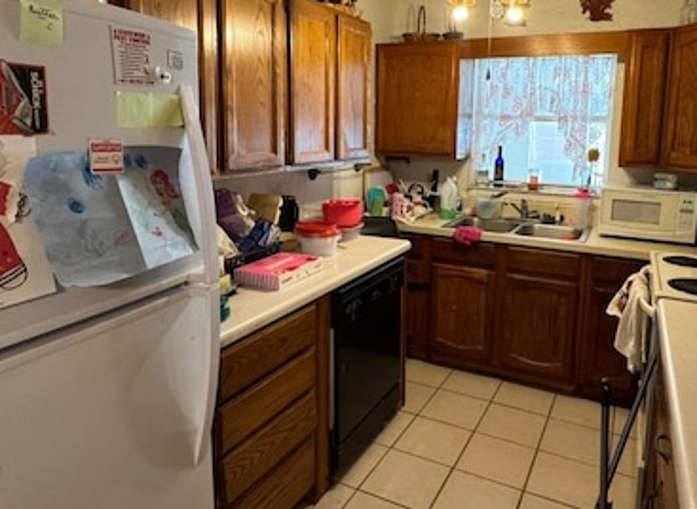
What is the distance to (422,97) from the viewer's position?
3.25 m

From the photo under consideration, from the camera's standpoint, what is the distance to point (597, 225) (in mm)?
2906

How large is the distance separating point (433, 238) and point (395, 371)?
2.83ft

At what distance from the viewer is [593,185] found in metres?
3.14

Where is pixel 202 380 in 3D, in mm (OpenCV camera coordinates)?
(-323, 277, 1238)

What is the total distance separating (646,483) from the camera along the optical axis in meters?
1.66

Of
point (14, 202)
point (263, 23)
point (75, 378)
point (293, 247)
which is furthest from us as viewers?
point (293, 247)

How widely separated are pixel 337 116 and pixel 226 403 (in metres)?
1.44

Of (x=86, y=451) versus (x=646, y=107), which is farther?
(x=646, y=107)

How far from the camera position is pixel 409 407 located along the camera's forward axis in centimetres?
282

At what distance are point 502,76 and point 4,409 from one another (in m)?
3.27

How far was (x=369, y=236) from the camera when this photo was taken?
276cm

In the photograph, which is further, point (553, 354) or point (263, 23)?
point (553, 354)

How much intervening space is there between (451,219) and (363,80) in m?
1.11

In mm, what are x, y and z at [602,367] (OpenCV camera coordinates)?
(1398, 601, 2717)

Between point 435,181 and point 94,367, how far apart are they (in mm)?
2879

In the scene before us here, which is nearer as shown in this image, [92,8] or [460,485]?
[92,8]

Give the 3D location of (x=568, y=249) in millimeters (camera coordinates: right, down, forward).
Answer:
(1203, -36, 2648)

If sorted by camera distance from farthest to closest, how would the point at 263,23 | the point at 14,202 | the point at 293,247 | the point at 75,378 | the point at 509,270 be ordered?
the point at 509,270 > the point at 293,247 > the point at 263,23 > the point at 75,378 > the point at 14,202

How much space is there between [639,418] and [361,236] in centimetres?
172

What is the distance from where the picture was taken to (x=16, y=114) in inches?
32.3

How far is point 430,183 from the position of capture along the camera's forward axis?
363cm

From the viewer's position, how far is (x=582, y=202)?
9.84ft
